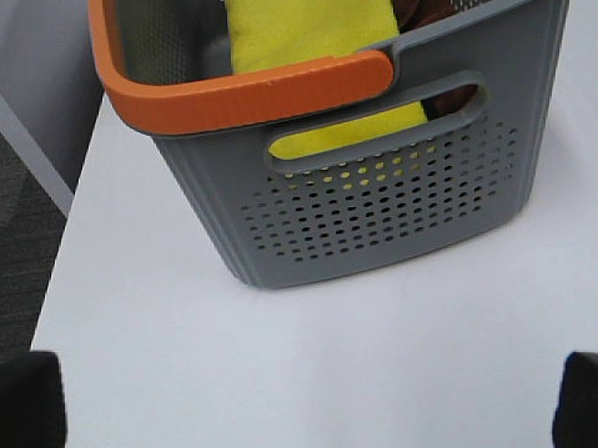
In the end effector frame, the vertical misalignment between the approach axis and the yellow cloth @ (310, 16) is 0.06 metres up.
The yellow cloth @ (310, 16) lies ahead of the gripper tips, along the gripper axis, by 0.43 metres.
